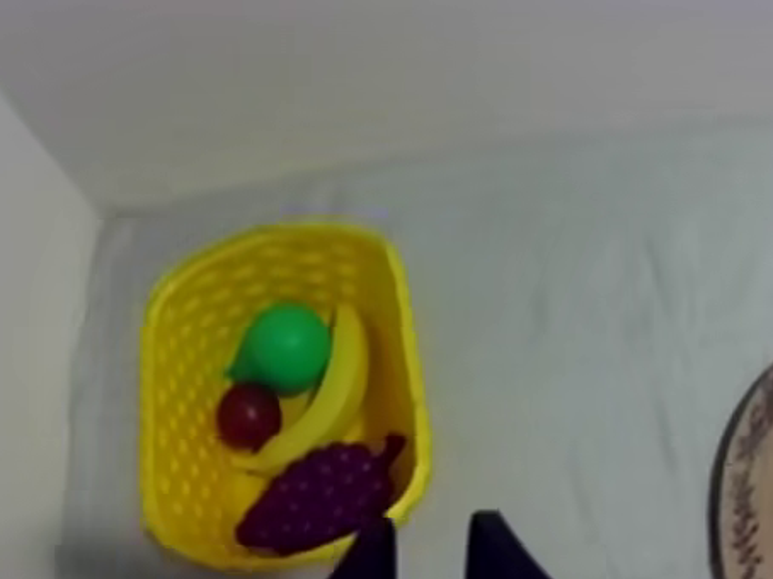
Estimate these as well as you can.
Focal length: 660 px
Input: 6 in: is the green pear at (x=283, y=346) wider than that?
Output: no
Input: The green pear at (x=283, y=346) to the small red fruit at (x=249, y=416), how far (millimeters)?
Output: 57 mm
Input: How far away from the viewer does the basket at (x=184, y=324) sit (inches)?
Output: 18.2 in
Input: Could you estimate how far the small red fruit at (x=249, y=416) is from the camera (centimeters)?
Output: 47.0 cm
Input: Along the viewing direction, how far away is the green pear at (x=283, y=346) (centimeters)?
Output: 48.0 cm
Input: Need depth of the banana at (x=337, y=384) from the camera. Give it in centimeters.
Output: 47.7 cm
